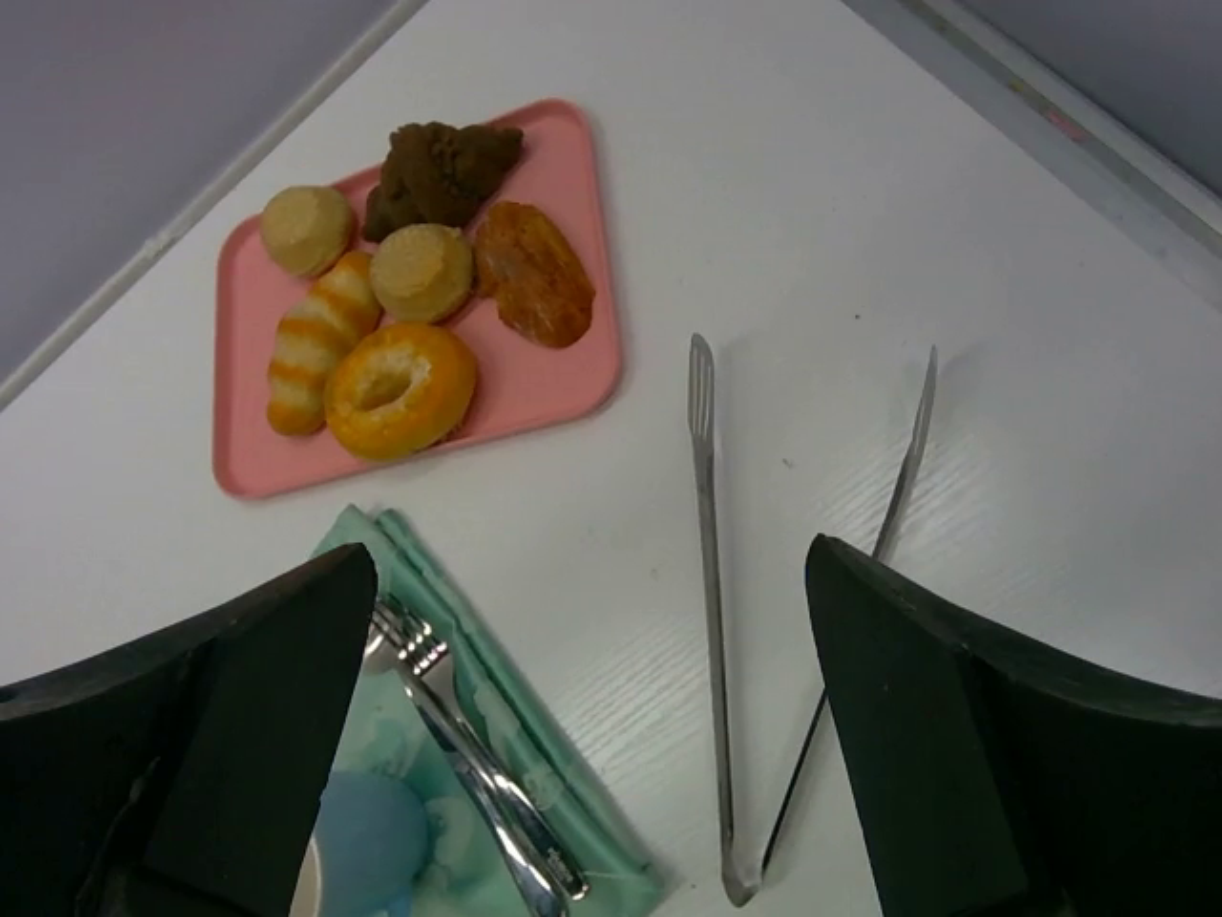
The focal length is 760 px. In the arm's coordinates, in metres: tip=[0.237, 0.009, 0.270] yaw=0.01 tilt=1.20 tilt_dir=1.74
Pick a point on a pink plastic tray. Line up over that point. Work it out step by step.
Pink plastic tray: at (537, 386)
Going straight down, the gripper lands at: (795, 636)
Gap right in the picture ≈ -0.139 m
Gap up in the picture ≈ 0.148 m
Picture right, in the arm's axes = (cos(yaw), sin(yaw)) = (cos(0.01), sin(0.01)) = (1.000, 0.010)
Picture up, in the arm's axes = (-sin(yaw), cos(yaw)) = (-0.010, 1.000)
Move = gap right * picture right + gap up * picture up = -0.139 * (1.000, 0.010) + 0.148 * (-0.010, 1.000) = (-0.140, 0.147) m
Target = tip + move = (0.237, 0.009) + (-0.140, 0.147) = (0.097, 0.156) m
Length of the move = sqrt((-0.140)^2 + 0.147^2) = 0.203 m
Lined up already (within 0.02 m)? 0.203 >= 0.02, so no
